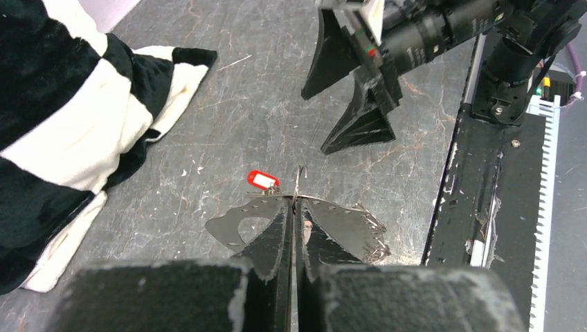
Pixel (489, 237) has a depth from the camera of fourteen inches.
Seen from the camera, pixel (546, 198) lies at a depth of fifteen inches.
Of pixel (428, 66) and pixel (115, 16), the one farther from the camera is pixel (115, 16).
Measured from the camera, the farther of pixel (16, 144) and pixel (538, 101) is pixel (538, 101).
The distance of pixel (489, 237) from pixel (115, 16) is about thirty-two inches.
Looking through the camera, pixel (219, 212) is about sixteen inches away.
